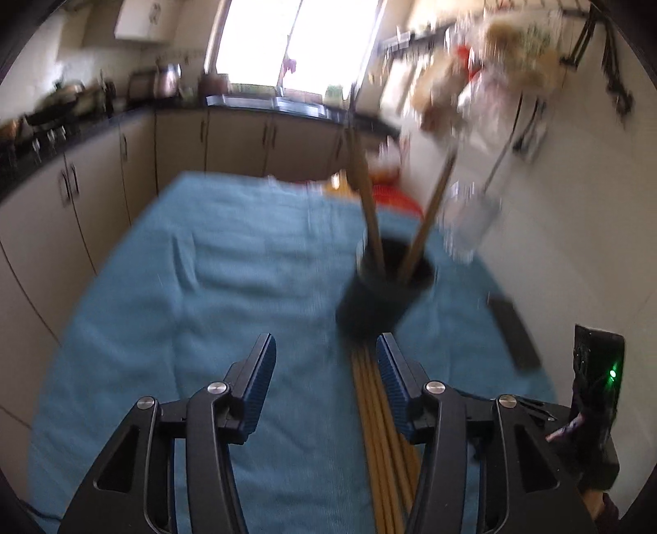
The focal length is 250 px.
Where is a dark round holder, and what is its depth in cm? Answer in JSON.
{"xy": [375, 301], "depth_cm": 23.2}
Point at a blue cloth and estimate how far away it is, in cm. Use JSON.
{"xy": [229, 260], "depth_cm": 31.6}
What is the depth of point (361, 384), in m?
0.236
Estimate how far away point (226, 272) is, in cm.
30.0
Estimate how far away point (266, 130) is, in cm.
119.2
